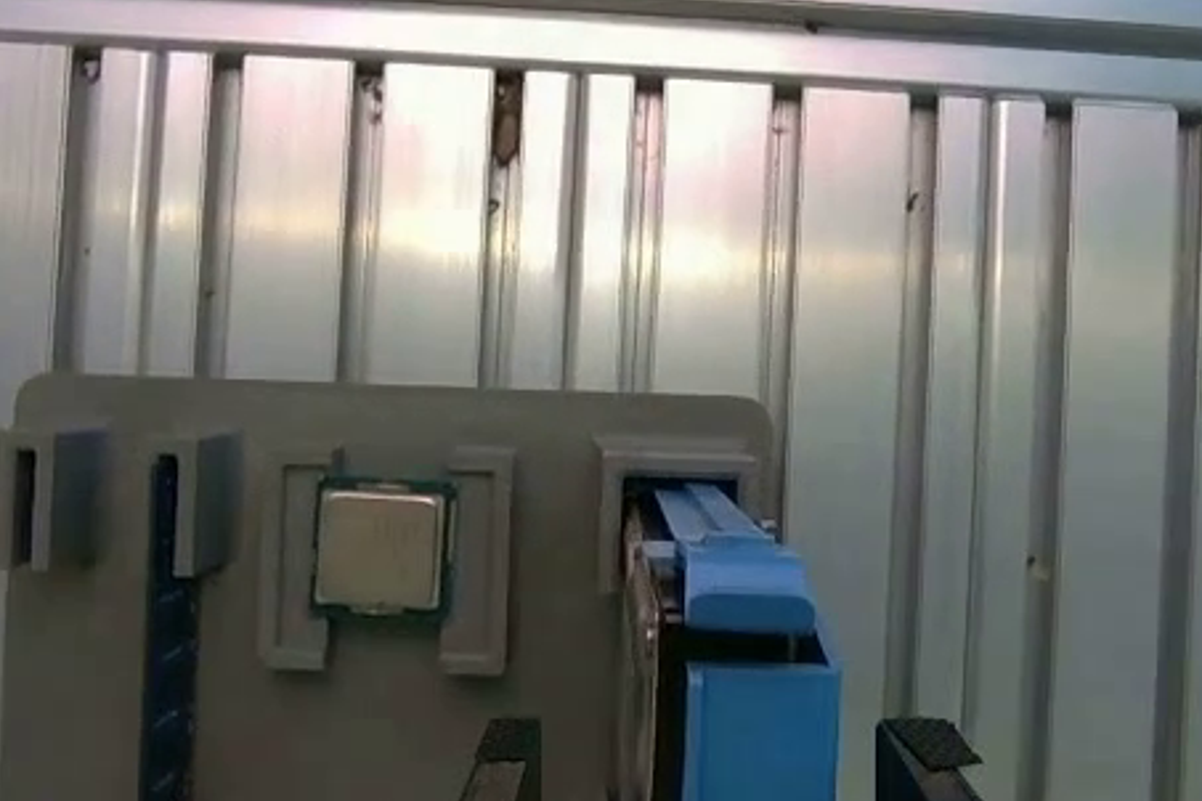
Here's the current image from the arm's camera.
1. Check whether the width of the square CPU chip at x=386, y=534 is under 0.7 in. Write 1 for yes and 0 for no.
0
